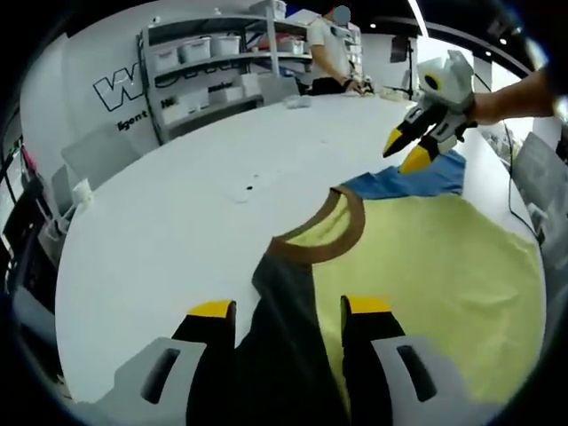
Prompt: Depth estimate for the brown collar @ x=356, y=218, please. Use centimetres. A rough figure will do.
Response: 21 centimetres

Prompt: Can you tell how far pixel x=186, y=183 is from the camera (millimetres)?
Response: 325 millimetres

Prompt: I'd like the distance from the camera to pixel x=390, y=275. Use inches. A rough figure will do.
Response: 6 inches

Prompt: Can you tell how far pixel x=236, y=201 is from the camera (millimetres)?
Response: 265 millimetres

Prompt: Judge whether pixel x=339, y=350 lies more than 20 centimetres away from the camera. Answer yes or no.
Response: No

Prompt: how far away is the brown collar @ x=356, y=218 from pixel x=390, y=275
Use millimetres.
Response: 80 millimetres

